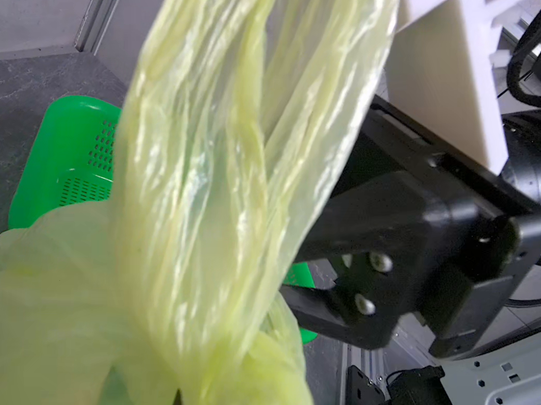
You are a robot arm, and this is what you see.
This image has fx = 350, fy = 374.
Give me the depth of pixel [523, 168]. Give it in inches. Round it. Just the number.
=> 6
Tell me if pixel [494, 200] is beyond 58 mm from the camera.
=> yep
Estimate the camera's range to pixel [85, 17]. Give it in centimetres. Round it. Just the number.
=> 64
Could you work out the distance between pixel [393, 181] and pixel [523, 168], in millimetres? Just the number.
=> 64
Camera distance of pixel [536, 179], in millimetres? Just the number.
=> 147
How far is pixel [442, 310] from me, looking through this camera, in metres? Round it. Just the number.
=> 0.13
